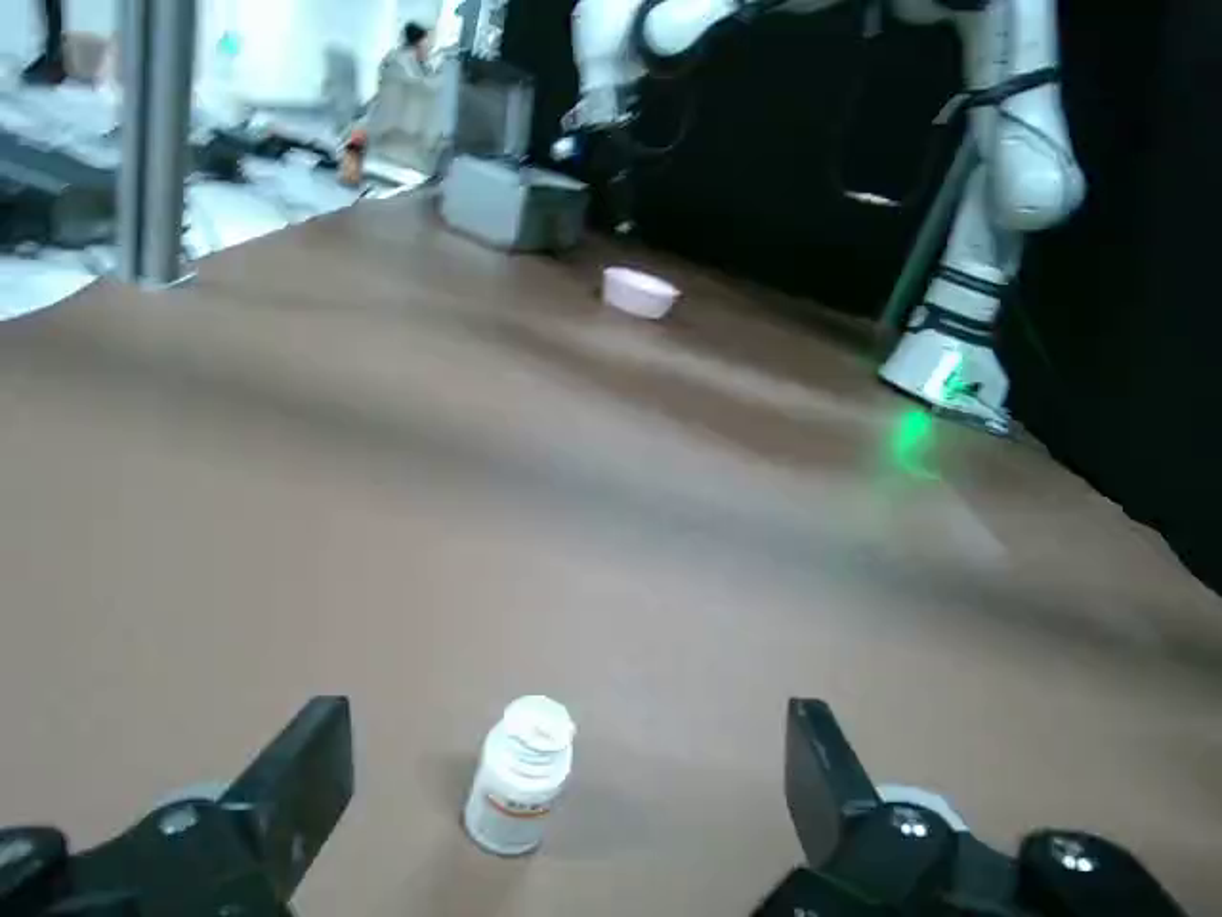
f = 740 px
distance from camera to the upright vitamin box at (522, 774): 267 mm
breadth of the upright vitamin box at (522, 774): 33 mm
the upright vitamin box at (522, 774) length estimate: 62 mm
